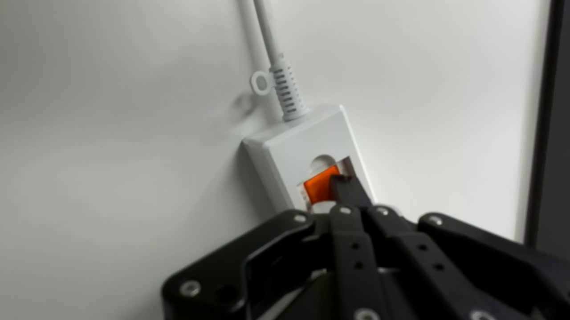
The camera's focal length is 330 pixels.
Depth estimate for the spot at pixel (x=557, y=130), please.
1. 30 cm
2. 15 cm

1

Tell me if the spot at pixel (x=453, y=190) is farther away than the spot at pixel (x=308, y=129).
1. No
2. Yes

2

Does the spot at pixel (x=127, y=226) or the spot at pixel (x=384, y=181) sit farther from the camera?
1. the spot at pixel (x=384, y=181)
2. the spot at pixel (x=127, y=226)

1

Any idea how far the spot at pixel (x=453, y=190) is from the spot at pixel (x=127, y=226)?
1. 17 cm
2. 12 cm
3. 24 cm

3

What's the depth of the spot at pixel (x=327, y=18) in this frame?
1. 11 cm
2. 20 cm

2

